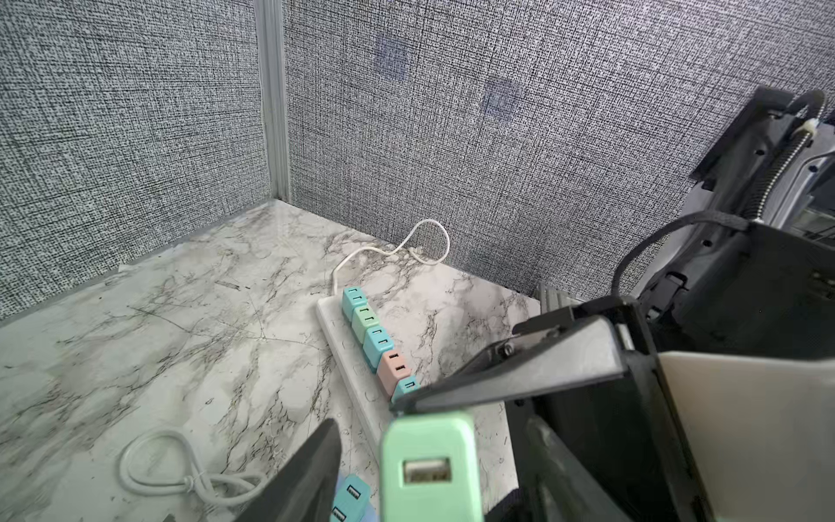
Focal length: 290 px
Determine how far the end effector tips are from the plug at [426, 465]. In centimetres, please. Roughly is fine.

2

